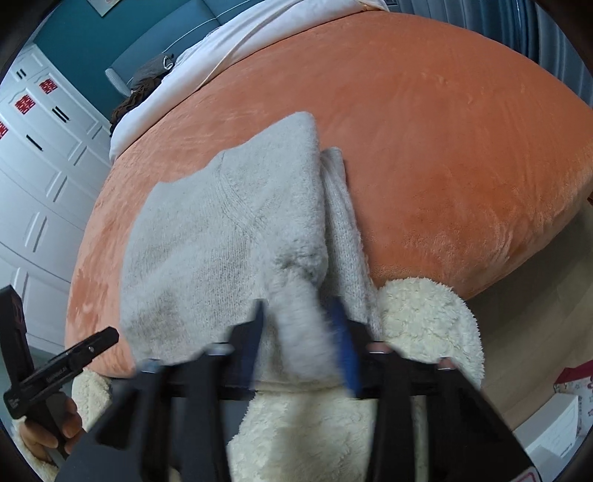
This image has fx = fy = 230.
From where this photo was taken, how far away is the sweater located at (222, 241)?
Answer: 15.9 centimeters
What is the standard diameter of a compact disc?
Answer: A standard compact disc is 12 centimetres in diameter.
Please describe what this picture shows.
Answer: The picture shows a bedroom viewed from a gripper-mounted camera, with a folded garment on a bed in front of the black gripper and a person's hand visible at the lower left.
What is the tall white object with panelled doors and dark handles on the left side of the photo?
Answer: It appears to be a wardrobe.
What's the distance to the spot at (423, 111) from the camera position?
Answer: 23.5 centimeters
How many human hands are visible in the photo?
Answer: One human hand is visible.
